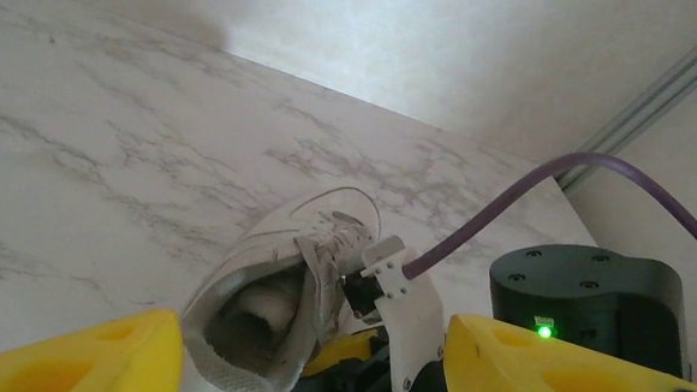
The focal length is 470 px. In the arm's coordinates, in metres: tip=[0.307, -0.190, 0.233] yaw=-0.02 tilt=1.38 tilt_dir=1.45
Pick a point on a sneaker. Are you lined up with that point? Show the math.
Sneaker: pixel (272, 319)
Where the gripper would land if lowered vertically: below the picture
Error right in the picture: about 0.050 m
Error up in the picture: about 0.107 m
Picture right, in the arm's axes = (cos(yaw), sin(yaw)) = (cos(-0.02), sin(-0.02)) = (1.000, -0.020)
Picture up, in the arm's axes = (-sin(yaw), cos(yaw)) = (0.020, 1.000)
Move = error right * picture right + error up * picture up = 0.050 * (1.000, -0.020) + 0.107 * (0.020, 1.000) = (0.052, 0.106) m
Goal = tip + move = (0.307, -0.190) + (0.052, 0.106) = (0.359, -0.084) m
Distance to move = sqrt(0.052^2 + 0.106^2) = 0.118 m
Lined up (within 0.02 m)? 0.118 >= 0.02, so no
